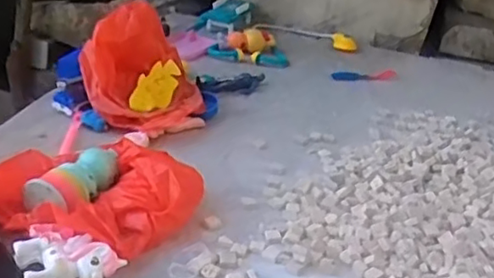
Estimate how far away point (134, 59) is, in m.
0.79
